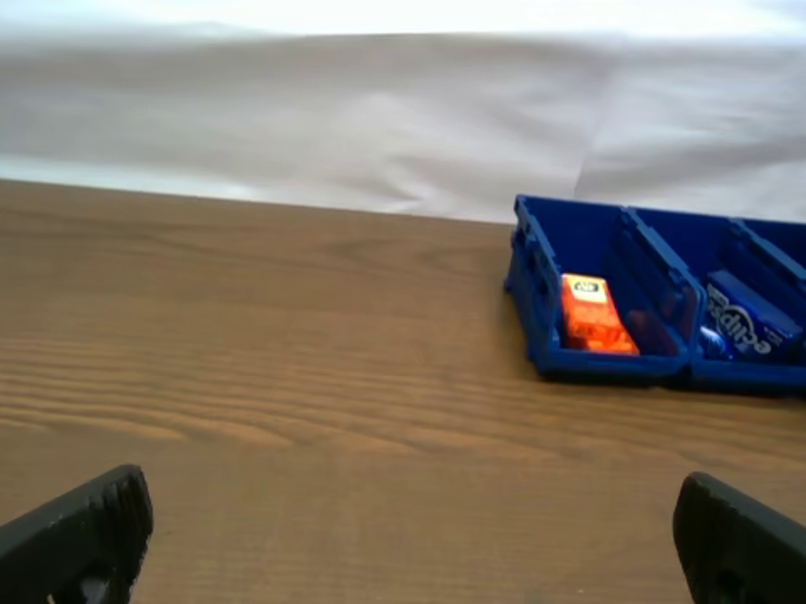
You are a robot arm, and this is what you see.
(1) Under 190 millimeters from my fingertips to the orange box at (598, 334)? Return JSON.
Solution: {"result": false}
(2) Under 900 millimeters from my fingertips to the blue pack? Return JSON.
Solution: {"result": true}
